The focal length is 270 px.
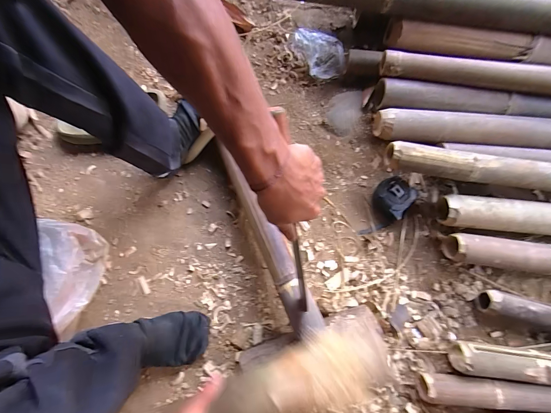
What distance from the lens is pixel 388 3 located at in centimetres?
58.7

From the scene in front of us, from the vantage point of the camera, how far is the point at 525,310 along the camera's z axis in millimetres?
527

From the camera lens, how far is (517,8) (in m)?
0.572

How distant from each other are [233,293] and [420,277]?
408 millimetres

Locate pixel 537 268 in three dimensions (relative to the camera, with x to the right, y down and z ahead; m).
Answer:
(0.524, 0.124, 0.546)

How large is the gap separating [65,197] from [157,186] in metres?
0.201

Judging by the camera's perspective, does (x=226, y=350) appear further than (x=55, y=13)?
Yes

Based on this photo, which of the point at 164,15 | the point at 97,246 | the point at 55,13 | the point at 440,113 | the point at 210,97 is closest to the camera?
the point at 164,15

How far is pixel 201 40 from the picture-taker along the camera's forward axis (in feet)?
0.623

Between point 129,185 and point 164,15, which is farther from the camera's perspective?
point 129,185

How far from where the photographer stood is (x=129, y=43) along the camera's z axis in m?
0.687

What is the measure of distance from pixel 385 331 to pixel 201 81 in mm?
580

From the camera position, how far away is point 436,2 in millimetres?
581

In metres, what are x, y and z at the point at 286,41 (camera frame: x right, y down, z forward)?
(0.029, -0.422, 0.699)

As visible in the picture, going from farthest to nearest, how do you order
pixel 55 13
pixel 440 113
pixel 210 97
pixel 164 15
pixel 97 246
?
pixel 440 113, pixel 97 246, pixel 55 13, pixel 210 97, pixel 164 15

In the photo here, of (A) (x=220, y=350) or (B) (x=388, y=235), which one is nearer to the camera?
(A) (x=220, y=350)

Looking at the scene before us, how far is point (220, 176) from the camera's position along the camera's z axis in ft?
2.045

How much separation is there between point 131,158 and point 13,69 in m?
0.216

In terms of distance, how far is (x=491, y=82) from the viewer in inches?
23.49

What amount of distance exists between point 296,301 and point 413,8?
0.667m

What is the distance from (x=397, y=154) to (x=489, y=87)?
0.298m

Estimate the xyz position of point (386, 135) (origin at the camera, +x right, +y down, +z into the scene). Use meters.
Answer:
(0.248, -0.160, 0.613)

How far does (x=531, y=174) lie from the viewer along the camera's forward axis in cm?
55.0
